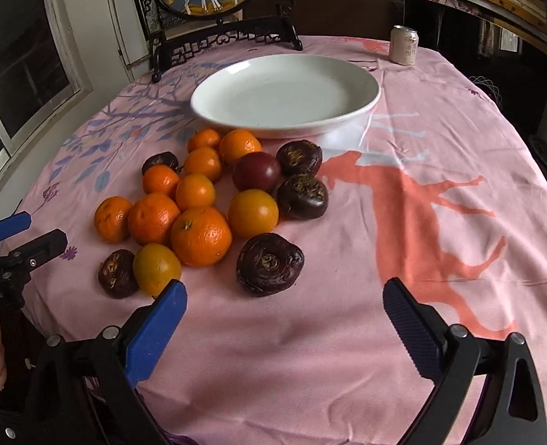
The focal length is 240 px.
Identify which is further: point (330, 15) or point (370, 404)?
point (330, 15)

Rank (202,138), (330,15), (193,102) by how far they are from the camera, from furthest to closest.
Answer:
(330,15), (193,102), (202,138)

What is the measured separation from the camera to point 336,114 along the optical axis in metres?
0.261

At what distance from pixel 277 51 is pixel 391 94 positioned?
33.3 centimetres

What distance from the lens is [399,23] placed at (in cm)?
72.3

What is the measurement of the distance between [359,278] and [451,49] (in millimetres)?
1254

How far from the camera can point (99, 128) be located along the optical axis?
38.1cm

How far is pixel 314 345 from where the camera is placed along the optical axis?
0.126 meters

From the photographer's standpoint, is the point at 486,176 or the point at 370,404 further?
the point at 486,176

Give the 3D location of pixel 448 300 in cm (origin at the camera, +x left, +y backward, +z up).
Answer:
(-11.7, -12.6, -5.5)

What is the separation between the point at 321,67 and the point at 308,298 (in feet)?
1.171

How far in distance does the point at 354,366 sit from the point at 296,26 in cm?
133.1

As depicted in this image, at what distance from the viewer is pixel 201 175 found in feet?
0.625

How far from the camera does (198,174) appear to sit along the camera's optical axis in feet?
0.634

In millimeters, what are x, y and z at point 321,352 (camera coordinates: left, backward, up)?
(-26, -123, -75)

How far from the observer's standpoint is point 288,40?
20.25 inches

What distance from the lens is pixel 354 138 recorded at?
0.781 ft

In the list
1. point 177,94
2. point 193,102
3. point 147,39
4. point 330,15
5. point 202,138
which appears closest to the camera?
point 202,138

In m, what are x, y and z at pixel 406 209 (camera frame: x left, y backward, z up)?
(-0.108, -0.175, 0.009)

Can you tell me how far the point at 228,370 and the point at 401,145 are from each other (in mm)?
257

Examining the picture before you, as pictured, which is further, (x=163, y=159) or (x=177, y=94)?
(x=177, y=94)

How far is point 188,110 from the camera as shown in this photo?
0.330 metres

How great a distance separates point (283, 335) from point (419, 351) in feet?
0.273
